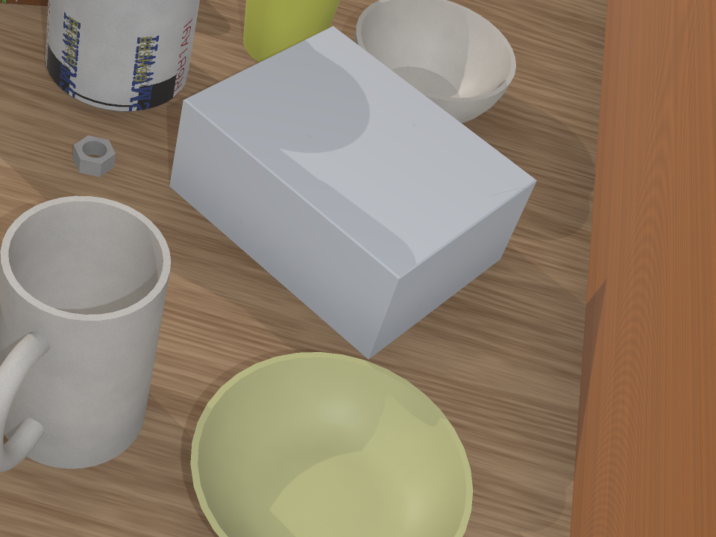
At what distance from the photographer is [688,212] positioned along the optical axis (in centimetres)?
53.8

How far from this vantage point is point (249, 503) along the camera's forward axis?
0.541 meters

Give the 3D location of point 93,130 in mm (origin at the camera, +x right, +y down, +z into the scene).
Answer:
(-145, -76, 679)

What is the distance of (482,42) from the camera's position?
2.506ft

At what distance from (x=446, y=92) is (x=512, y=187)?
0.154m

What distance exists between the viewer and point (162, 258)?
49.2 cm

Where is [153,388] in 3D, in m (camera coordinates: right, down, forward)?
(-0.095, 0.056, 0.575)

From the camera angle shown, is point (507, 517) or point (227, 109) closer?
point (507, 517)

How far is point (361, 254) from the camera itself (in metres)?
0.580

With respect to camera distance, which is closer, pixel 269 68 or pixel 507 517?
pixel 507 517

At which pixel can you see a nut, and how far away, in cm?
[95,149], 66.4 cm

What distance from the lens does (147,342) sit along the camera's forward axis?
0.498m

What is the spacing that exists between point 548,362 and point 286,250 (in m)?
0.149

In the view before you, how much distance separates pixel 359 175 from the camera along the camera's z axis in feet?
2.001

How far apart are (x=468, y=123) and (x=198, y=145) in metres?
0.199

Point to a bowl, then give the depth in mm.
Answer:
(440, 52), 776 mm

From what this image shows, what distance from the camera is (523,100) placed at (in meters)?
0.785

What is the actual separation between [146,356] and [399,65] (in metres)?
0.330
